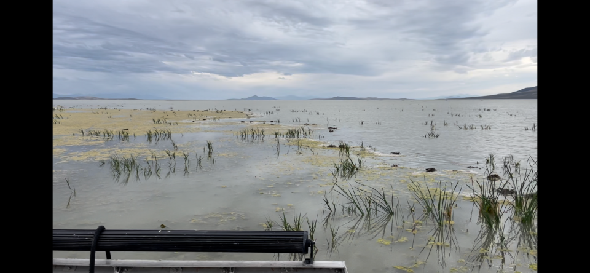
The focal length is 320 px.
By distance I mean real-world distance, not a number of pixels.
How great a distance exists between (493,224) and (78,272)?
5.55 metres

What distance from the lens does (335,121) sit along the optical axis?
28.2 m

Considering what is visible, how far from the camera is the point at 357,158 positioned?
33.3ft

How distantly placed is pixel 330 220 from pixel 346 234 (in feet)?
1.88

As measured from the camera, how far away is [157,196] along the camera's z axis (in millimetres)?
6785

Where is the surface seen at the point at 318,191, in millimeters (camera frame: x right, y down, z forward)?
(514, 1226, 7074)

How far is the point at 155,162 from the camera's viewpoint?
999 cm

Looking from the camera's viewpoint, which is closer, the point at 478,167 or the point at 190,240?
the point at 190,240

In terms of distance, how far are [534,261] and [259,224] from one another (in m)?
3.84

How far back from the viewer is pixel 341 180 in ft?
26.0

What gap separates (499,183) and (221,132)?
47.0 feet

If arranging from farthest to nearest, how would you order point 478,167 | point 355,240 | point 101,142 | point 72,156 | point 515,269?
point 101,142
point 72,156
point 478,167
point 355,240
point 515,269

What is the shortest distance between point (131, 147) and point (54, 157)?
2.59m

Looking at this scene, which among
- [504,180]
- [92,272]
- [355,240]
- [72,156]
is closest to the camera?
[92,272]

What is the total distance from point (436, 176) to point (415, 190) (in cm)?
215

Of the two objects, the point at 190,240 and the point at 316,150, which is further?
the point at 316,150

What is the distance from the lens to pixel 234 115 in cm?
3472

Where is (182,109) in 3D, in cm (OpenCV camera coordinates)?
(-1908, -452, 5369)

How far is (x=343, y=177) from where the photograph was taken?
819 centimetres

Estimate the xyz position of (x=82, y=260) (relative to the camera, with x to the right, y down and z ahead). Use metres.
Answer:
(-1.92, 1.12, 2.87)

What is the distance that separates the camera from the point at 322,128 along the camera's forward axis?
2200 cm

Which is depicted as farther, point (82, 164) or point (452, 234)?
point (82, 164)

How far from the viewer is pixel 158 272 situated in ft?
9.04
